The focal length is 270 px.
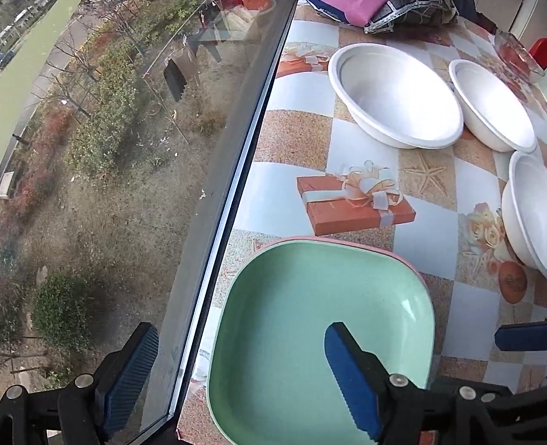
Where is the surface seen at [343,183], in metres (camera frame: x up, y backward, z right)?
(0.032, -0.209, 0.056)

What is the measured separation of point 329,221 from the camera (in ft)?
0.663

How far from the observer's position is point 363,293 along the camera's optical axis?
0.585 feet

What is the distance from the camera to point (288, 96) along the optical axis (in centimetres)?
24.4

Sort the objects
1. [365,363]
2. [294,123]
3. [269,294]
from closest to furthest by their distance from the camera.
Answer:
1. [365,363]
2. [269,294]
3. [294,123]

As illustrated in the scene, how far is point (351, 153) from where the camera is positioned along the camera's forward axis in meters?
0.216

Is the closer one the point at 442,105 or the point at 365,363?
the point at 365,363

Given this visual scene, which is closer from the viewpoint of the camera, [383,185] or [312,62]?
[383,185]

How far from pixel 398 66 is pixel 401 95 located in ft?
0.120

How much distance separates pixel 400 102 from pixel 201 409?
338mm

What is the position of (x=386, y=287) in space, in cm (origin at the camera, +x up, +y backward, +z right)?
(-4.4, -17.5, 8.2)

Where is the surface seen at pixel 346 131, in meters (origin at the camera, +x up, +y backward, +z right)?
(0.082, -0.223, 0.066)

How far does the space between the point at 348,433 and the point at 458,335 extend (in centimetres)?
11.7

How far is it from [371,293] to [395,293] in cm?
1.9

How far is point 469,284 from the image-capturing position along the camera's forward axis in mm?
177

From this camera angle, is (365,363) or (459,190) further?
(459,190)

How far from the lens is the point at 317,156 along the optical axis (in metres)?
0.217

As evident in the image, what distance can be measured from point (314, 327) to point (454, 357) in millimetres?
128

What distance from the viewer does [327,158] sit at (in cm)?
21.6

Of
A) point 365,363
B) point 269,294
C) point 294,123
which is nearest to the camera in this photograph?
point 365,363

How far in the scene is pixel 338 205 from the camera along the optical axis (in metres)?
0.205

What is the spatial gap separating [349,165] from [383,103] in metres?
0.090

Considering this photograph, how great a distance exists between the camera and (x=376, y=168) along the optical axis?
0.692 ft
